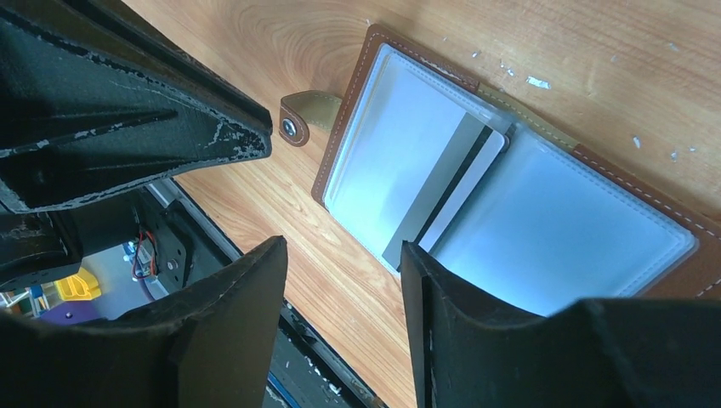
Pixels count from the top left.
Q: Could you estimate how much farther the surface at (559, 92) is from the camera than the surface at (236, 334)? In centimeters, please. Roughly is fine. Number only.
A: 4
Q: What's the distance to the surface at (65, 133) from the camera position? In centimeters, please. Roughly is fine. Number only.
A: 11
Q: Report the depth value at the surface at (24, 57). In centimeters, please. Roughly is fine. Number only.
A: 10
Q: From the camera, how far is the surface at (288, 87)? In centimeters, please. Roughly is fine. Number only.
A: 21
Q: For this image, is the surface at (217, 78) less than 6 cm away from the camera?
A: no
